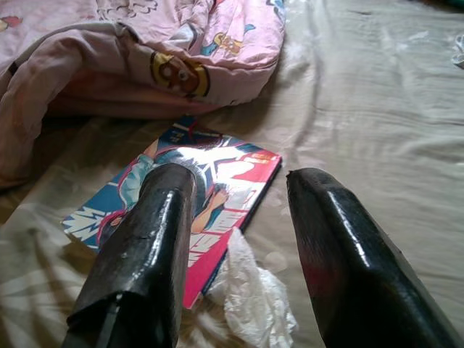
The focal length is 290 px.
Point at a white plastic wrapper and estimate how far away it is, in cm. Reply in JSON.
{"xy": [250, 293], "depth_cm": 24.4}
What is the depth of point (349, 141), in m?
0.420
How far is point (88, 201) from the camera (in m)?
0.307
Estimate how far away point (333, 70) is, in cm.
55.7
